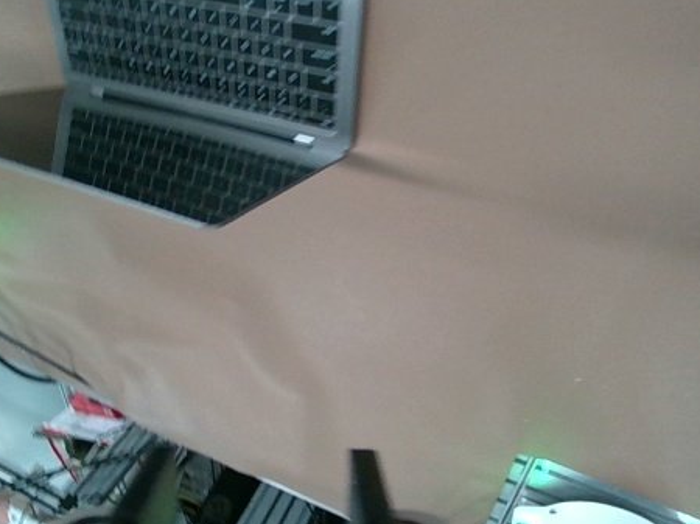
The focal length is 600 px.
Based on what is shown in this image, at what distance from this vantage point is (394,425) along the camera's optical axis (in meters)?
0.68

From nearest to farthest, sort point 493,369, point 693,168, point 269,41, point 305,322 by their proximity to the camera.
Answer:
point 693,168 → point 269,41 → point 493,369 → point 305,322

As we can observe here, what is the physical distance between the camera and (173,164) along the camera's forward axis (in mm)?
409

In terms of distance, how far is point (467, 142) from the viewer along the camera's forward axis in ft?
1.51

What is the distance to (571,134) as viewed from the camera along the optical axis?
43.0 cm

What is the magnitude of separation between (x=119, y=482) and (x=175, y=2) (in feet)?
4.37

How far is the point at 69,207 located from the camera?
683 mm

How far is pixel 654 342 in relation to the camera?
49.9 centimetres

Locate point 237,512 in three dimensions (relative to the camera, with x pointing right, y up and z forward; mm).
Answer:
(-294, -650, 1538)

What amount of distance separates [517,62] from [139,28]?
0.31m

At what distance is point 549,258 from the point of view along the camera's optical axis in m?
0.49

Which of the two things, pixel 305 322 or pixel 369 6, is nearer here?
pixel 369 6

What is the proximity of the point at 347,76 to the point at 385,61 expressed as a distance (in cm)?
3.0

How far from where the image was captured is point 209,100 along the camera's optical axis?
1.693 ft

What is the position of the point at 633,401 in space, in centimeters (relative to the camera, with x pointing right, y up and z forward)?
(24.5, -12.2, 53.9)

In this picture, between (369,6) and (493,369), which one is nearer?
(369,6)

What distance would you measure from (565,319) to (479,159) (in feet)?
0.52

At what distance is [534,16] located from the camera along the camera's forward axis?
1.298ft

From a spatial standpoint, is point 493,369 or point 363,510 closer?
point 363,510

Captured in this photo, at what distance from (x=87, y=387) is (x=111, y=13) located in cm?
61.1

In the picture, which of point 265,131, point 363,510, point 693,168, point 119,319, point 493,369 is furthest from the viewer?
point 119,319

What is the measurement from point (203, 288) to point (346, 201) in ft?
0.75

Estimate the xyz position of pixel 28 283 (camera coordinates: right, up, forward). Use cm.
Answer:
(-45.1, -3.1, 80.9)
